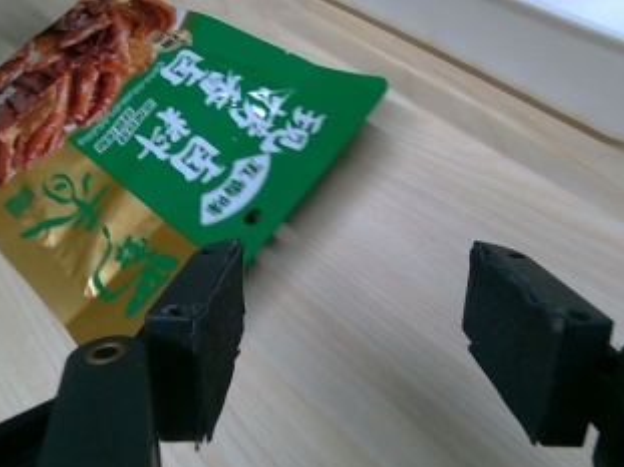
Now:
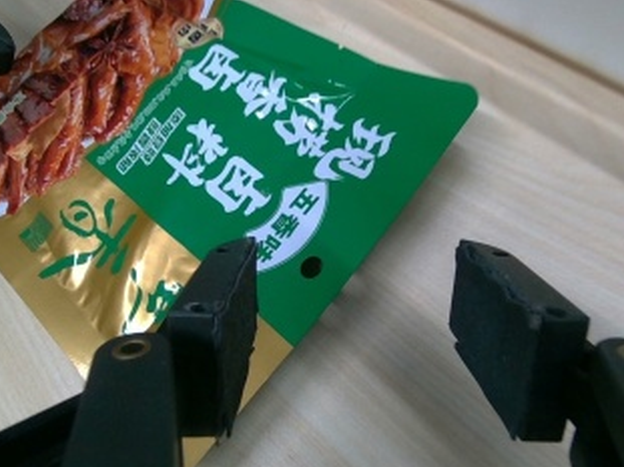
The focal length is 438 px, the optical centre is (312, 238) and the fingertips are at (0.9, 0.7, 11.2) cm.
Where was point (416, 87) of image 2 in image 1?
[344, 81]
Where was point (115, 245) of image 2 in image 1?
[90, 209]
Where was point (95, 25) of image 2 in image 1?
[81, 33]
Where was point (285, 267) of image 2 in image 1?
[233, 218]
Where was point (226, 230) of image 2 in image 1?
[186, 195]
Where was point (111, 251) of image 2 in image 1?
[86, 214]
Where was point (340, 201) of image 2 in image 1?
[279, 168]
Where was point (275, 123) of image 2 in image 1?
[231, 110]
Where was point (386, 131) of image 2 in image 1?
[318, 114]
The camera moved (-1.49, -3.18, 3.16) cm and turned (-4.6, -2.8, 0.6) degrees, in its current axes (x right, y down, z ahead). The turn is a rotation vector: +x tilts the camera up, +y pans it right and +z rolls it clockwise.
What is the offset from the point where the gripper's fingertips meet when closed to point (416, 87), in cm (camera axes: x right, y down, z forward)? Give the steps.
Match in image 1: (344, 81)
Lens distortion: small
With the camera's turn undone = (344, 81) rotated by (4.6, 2.8, -0.6) degrees = (365, 39)
Parallax in x = 365 - 416 = -51 px
Pixels from centre = 365 - 312 = 53 px
Depth = (focal length · move right - pixels from centre · move ahead) / parallax = (438 · (-1.49) - 53 · 3.16) / (-51) = (-652.62 - 167.48) / (-51) = -820.1 / (-51) = 16.1 cm
Right of the camera = (x - centre x) · depth / focal length = (416 - 312) · 16.1 / 438 = 3.8 cm
Down from the camera = (y - centre y) · depth / focal length = (87 - 238) · 16.1 / 438 = -5.6 cm
From the fingertips = (right, down, depth) - fingertips = (3.8, -5.6, 16.1) - (0.9, 0.7, 11.2) = (2.9, -6.3, 4.9) cm
If I closed now, would that point be between the fingertips? no
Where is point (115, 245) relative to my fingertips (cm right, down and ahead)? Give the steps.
Match in image 1: (90, 209)
Lens distortion: small
With the camera's turn undone = (90, 209) rotated by (4.6, 2.8, -0.6) degrees = (114, 177)
Parallax in y = 177 - 245 = -68 px
Pixels from centre = 177 - 238 = -61 px
Depth = (focal length · move down - pixels from centre · move ahead) / parallax = (438 · (-3.18) - (-61) · 3.16) / (-68) = (-1392.84 - (-192.76)) / (-68) = -1200.08 / (-68) = 17.6 cm
Right of the camera = (x - centre x) · depth / focal length = (115 - 312) · 17.6 / 438 = -7.9 cm
Down from the camera = (y - centre y) · depth / focal length = (245 - 238) · 17.6 / 438 = 0.3 cm
From the fingertips = (right, down, depth) - fingertips = (-7.9, 0.3, 17.6) - (0.9, 0.7, 11.2) = (-8.8, -0.4, 6.4) cm
If I closed now, would that point be between the fingertips? no
